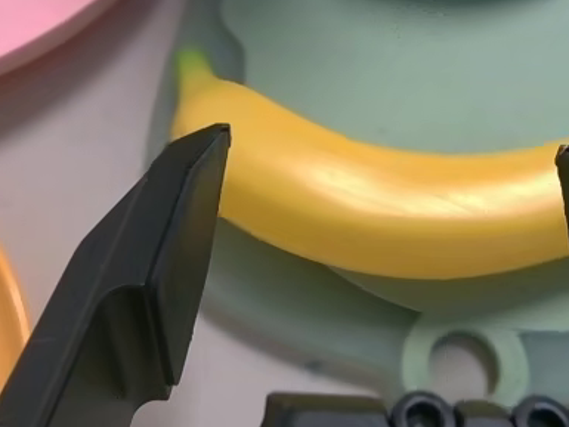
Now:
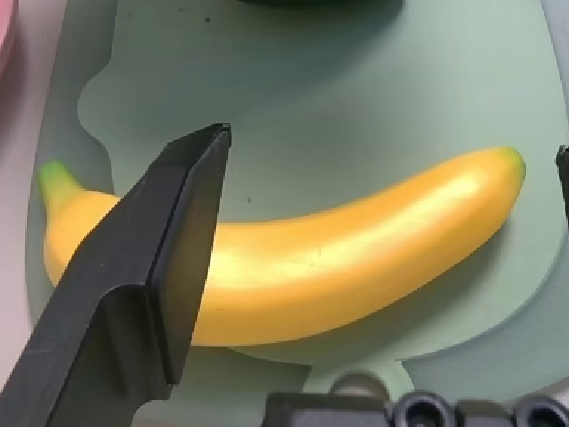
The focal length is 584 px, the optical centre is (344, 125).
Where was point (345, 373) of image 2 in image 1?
[455, 330]
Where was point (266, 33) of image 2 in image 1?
out of view
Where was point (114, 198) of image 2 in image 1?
[253, 93]
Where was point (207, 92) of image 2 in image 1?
[353, 13]
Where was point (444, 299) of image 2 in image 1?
out of view
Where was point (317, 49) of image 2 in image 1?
out of view
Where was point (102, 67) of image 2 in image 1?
out of view
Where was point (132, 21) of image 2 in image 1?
out of view
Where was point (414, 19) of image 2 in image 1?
out of view
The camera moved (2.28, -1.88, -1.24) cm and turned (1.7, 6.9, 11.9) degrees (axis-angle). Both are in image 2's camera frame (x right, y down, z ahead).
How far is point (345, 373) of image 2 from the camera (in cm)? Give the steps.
In image 1: (455, 330)
Lens distortion: small
Corrected for the turn = (455, 330) rotated by (-1.7, -6.9, -11.9) degrees = (426, 325)
Shift in x = 426 - 345 = 81 px
Pixels from centre = 426 - 344 = 82 px
Depth = (focal length × move right - pixels from centre × move ahead) / shift = (584 × 2.28 - 82 × (-1.24)) / 81 = (1331.52 - (-101.68)) / 81 = 1433.2 / 81 = 17.7 cm
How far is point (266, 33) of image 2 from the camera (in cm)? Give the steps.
In image 1: out of view, so can't triangulate
Estimated depth ≈ 23.7 cm
